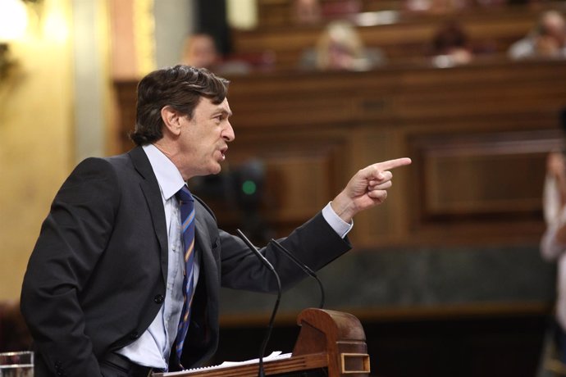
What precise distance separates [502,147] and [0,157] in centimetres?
303

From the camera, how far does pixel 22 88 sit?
11797 millimetres

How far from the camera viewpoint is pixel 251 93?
1187 centimetres

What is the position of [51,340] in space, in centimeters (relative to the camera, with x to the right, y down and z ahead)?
(-49, 32, 414)

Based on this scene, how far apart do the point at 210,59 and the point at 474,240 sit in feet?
10.2

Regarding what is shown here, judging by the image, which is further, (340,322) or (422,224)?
(422,224)

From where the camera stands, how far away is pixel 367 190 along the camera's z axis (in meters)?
4.89

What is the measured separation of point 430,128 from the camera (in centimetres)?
1148

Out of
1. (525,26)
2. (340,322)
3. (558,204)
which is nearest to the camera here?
(340,322)

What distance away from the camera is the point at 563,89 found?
11.5m

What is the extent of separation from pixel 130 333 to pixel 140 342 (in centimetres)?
10

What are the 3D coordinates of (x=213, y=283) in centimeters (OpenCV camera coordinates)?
(-17, 23, 480)

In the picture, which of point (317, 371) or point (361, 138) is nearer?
point (317, 371)

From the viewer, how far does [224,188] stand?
11.3 meters

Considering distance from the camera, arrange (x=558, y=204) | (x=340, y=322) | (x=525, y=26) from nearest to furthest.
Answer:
(x=340, y=322) < (x=558, y=204) < (x=525, y=26)

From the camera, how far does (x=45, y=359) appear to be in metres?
4.30

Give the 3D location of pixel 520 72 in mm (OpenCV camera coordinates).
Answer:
(1404, -686, 11555)

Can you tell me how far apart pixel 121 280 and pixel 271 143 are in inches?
287

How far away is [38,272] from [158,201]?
1.73ft

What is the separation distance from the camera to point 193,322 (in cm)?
491

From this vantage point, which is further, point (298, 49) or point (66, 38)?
point (298, 49)

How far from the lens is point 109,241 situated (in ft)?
14.6

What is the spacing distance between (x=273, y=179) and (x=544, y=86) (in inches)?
66.3
